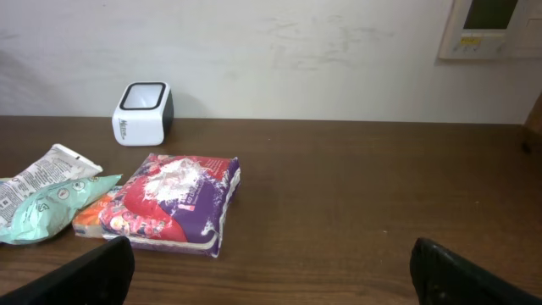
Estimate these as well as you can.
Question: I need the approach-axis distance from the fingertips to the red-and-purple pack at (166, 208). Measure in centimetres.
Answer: That'd be 15.5 cm.

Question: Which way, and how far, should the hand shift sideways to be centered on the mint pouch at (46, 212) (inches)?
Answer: Best guess: 9.3 in to the left.

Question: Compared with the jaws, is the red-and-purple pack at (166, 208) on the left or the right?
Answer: Left, no doubt.

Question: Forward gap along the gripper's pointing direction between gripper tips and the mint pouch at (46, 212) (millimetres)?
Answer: Approximately 162 mm.

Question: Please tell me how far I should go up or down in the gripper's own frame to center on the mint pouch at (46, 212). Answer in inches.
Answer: The gripper should go 4.2 in down.

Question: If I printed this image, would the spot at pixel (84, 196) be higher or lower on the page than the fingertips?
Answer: In the image, the spot at pixel (84, 196) appears higher than the fingertips.

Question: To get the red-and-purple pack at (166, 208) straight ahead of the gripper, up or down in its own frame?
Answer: You'd move down.

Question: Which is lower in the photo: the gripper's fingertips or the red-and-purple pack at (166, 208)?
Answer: In the photo, the gripper's fingertips appear lower than the red-and-purple pack at (166, 208).

